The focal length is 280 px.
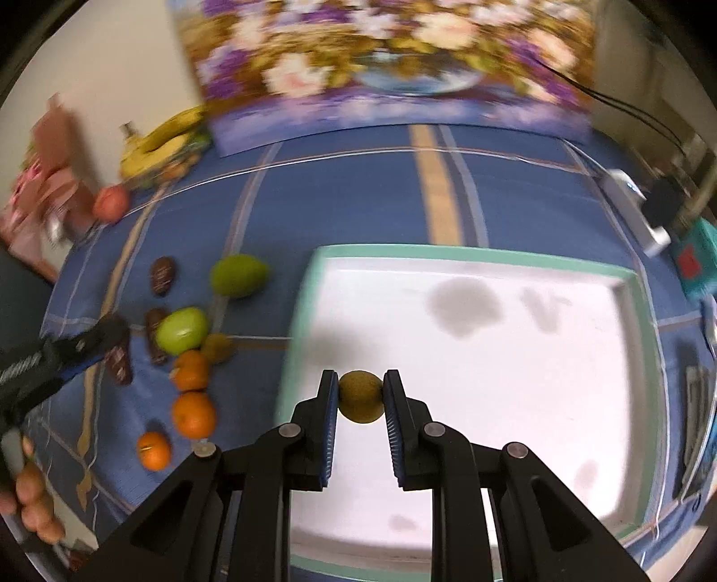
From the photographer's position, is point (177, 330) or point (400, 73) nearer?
point (177, 330)

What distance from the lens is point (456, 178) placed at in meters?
0.247

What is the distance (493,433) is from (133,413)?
0.332 metres

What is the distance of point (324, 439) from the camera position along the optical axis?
80 mm

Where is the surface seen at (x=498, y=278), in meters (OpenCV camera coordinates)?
(0.114, -0.023, 0.201)

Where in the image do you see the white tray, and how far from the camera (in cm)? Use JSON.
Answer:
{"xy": [471, 254], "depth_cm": 18.8}

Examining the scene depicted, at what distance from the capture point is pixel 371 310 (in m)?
0.207

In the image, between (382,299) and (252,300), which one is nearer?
(382,299)

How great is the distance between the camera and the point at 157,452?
0.535 ft

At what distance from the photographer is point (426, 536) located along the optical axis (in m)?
0.133

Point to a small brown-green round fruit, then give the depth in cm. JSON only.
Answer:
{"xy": [361, 396], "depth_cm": 12.3}

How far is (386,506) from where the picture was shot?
0.148 m

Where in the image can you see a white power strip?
[632,210]

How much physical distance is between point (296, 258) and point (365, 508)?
20.9 centimetres

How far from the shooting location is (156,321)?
210 mm

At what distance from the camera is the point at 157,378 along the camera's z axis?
0.214m

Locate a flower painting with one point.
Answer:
[381, 66]

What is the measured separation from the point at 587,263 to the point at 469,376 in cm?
14.0

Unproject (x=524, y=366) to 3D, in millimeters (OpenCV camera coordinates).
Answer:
(122, 43, 170)

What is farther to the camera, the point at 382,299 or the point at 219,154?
the point at 219,154

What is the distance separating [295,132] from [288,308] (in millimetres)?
275
